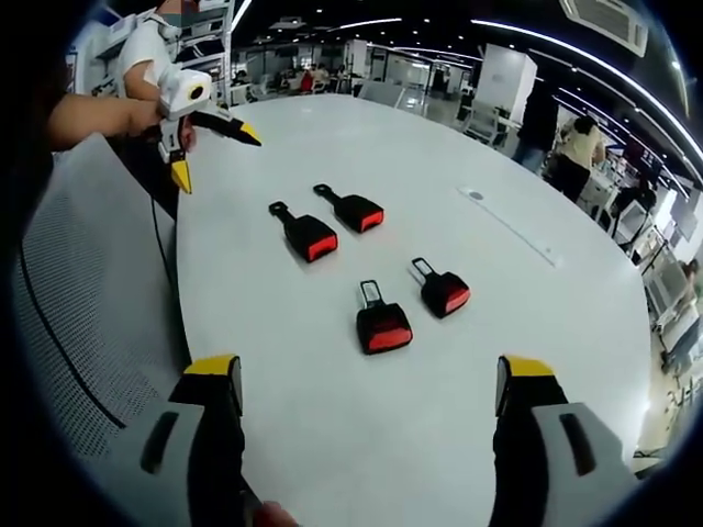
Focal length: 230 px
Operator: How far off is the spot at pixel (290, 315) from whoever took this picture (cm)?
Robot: 25.7 centimeters.
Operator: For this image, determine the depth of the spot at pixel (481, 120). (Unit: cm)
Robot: 236.6 centimeters.
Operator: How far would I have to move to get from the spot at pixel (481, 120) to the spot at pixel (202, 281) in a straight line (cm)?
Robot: 340.6 centimeters.
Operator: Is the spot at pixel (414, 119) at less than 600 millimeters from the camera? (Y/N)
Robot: N.
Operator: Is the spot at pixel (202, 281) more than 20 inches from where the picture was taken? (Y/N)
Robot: N.
